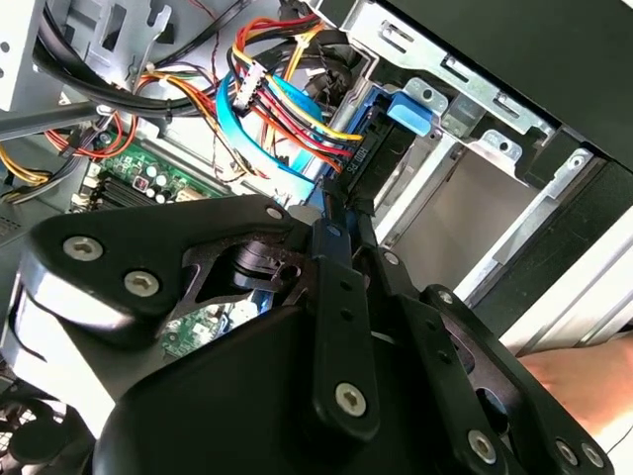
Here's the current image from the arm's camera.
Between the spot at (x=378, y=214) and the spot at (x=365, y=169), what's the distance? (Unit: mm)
About 23 mm.
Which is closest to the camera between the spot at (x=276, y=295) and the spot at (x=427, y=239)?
The spot at (x=276, y=295).
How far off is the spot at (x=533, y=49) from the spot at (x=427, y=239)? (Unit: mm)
About 170 mm.
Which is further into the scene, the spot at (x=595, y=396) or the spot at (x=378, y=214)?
The spot at (x=595, y=396).
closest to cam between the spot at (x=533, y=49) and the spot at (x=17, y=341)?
The spot at (x=17, y=341).
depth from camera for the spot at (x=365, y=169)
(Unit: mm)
About 164 mm.
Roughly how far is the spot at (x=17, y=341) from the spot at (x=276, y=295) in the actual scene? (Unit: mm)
About 59 mm.
